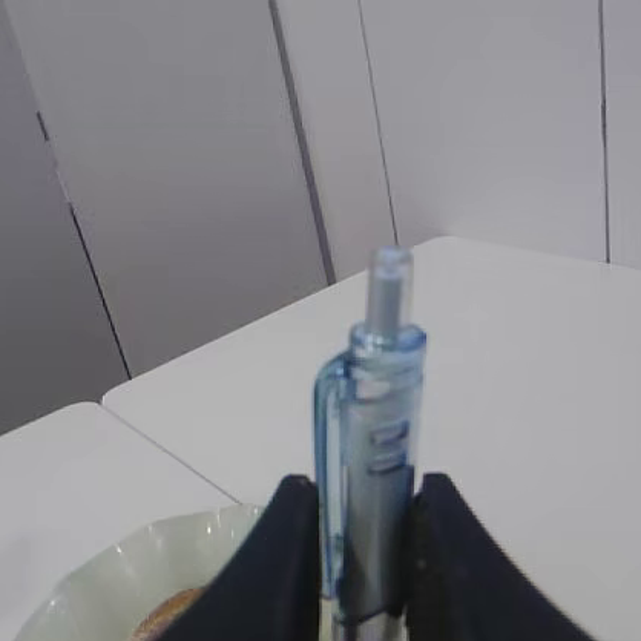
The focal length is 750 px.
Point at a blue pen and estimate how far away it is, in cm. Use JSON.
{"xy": [367, 391], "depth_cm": 10.2}
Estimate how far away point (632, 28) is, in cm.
84.7
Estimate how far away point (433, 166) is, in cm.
115.9
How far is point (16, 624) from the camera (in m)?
0.56
